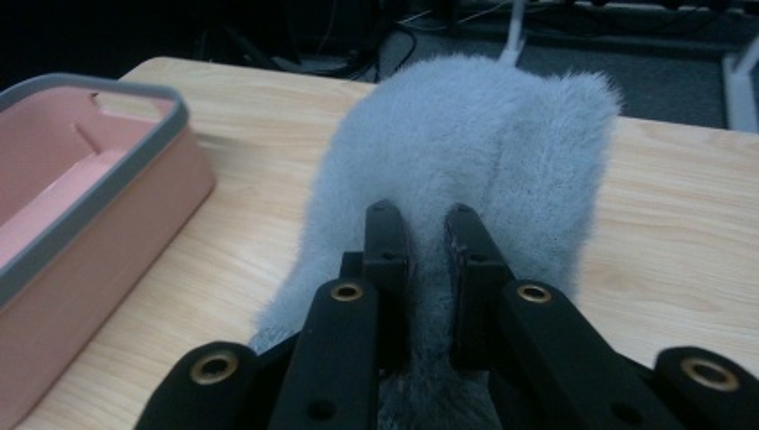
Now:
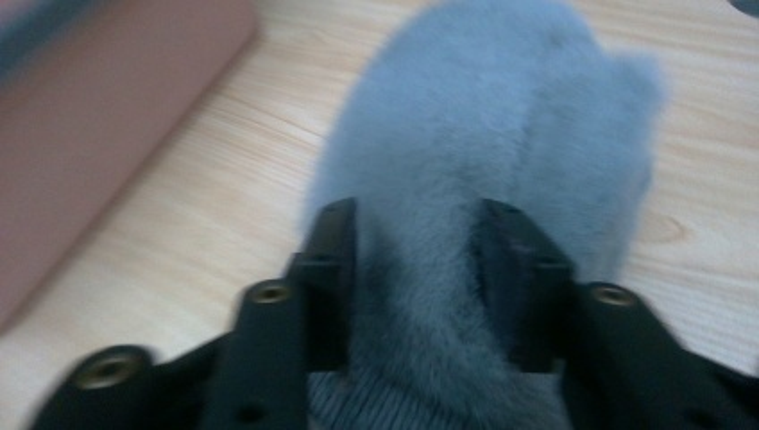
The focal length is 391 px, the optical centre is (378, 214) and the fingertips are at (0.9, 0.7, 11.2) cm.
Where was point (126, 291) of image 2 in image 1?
[115, 385]
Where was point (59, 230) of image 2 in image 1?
[68, 344]
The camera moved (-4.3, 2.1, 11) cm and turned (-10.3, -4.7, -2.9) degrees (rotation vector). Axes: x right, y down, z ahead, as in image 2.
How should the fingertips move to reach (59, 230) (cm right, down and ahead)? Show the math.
In image 1: (68, 344)
Lens distortion: small
Corrected for the turn = (68, 344) rotated by (10.3, 4.7, 2.9) degrees = (123, 251)
Disparity in x = 123 - 59 = 64 px
Pixels from centre = 123 - 378 = -255 px
Depth = (focal length × move right - pixels from centre × move ahead) / disparity = (391 × (-4.3) - (-255) × 11) / 64 = (-1681.3 - (-2805)) / 64 = 1123.7 / 64 = 17.6 cm
Right of the camera ≈ -14.6 cm
Down from the camera ≈ 0.7 cm
From the fingertips = (right, down, depth) - fingertips = (-14.6, 0.7, 17.6) - (0.9, 0.7, 11.2) = (-15.5, 0.0, 6.4) cm
Between the fingers? no
